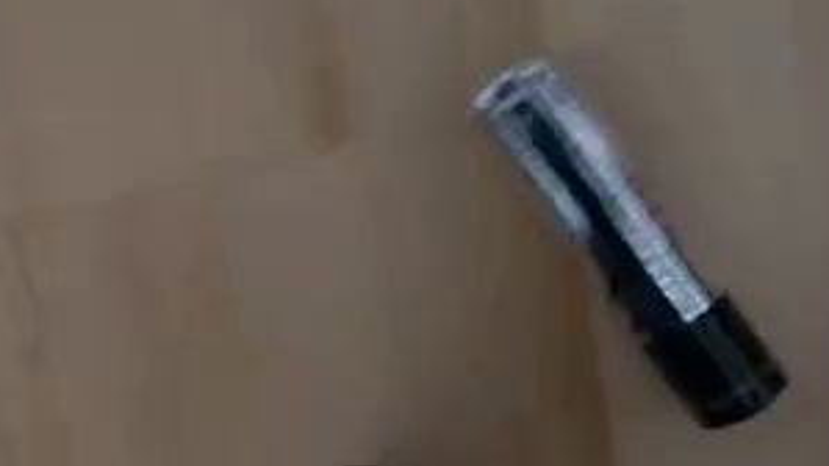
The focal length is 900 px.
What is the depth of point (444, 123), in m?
0.091
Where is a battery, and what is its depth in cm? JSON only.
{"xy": [711, 356], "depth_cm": 8.5}
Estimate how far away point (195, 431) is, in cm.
10.6
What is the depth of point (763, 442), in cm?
8.8
